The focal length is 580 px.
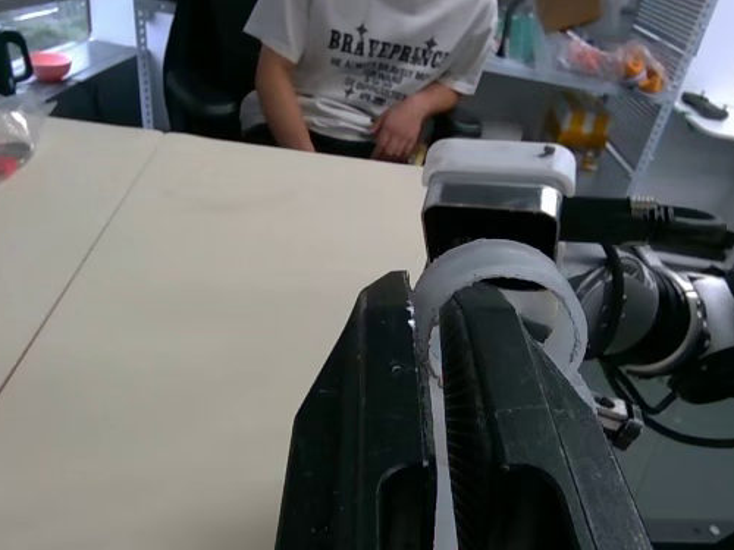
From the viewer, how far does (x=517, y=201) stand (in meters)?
0.154

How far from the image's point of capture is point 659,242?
0.181 metres

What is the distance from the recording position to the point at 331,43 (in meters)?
1.068

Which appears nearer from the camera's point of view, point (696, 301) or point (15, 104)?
point (696, 301)

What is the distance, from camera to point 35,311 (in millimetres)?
402

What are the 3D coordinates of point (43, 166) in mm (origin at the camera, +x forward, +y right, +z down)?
(565, -320, -107)

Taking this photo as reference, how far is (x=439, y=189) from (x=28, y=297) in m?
0.365

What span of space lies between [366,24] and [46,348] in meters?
0.878

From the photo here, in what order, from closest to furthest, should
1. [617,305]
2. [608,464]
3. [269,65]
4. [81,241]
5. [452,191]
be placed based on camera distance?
[608,464] → [452,191] → [617,305] → [81,241] → [269,65]

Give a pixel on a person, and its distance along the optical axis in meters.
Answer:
[385, 24], 1.064 meters

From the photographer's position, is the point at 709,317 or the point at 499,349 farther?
the point at 709,317

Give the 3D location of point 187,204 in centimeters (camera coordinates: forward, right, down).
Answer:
(55.9, -17.4, -6.8)

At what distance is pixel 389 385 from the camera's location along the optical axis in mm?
67

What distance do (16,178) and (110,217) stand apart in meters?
0.111

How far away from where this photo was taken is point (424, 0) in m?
1.057

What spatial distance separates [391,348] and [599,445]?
0.026 metres

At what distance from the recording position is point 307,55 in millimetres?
1083

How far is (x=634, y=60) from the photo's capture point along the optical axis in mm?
1559
